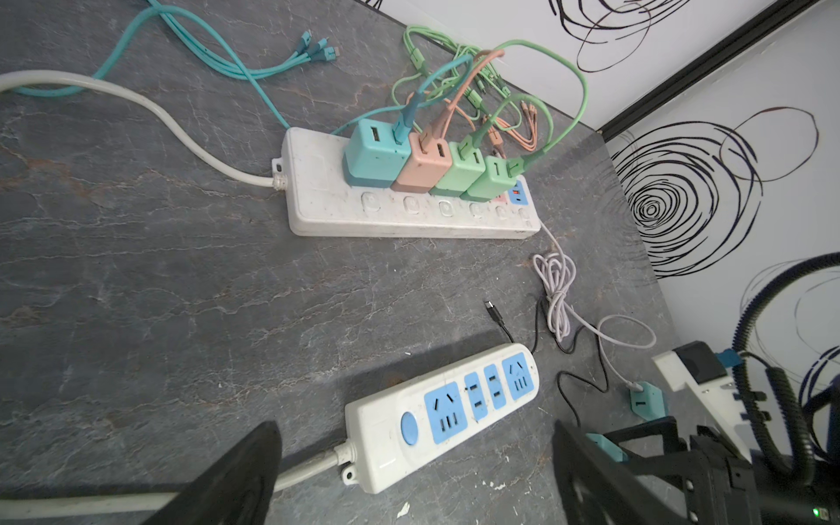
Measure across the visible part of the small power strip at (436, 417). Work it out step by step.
Actual size ≈ 5.7 cm
Edges: (413, 378), (454, 446)
Apparent size = √((454 - 413)² + (446 - 378)²) = 79 px
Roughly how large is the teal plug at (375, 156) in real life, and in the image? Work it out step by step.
Actual size ≈ 4.3 cm
Edges: (348, 144), (401, 168)
Apparent size = √((401 - 348)² + (168 - 144)²) = 58 px
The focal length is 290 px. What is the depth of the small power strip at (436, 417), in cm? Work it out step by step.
Distance = focal length × actual size / apparent size = 290 × 5.7 / 79 = 20.9 cm
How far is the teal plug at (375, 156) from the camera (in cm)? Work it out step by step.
Distance = focal length × actual size / apparent size = 290 × 4.3 / 58 = 21.5 cm
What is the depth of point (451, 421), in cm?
22.6
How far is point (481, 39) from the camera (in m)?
0.493
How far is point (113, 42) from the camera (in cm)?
21.2
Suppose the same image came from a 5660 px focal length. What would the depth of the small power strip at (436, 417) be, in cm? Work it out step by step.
Distance = focal length × actual size / apparent size = 5660 × 5.7 / 79 = 408.4 cm
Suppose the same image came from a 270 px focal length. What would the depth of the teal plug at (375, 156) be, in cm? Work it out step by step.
Distance = focal length × actual size / apparent size = 270 × 4.3 / 58 = 20.0 cm
